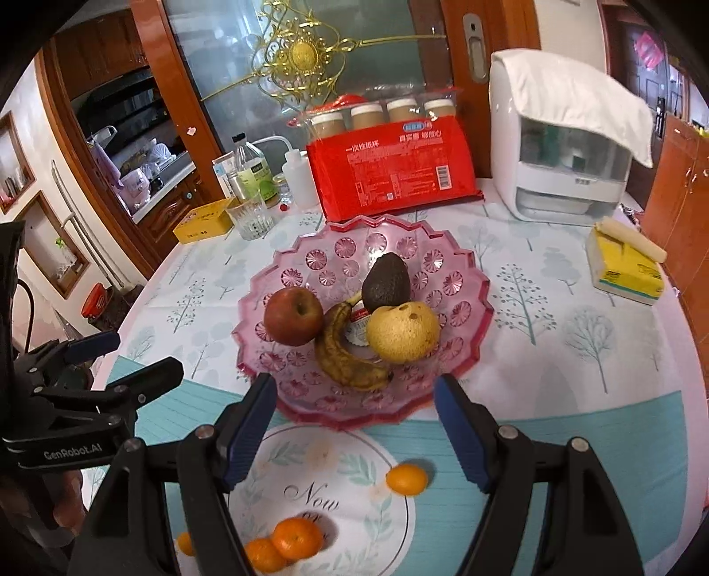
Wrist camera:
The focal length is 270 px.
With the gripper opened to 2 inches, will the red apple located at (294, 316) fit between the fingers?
no
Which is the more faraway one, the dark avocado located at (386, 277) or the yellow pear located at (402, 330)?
dark avocado
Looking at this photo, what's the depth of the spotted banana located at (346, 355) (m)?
0.263
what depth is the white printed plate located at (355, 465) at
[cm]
23.1
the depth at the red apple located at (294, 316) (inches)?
10.6
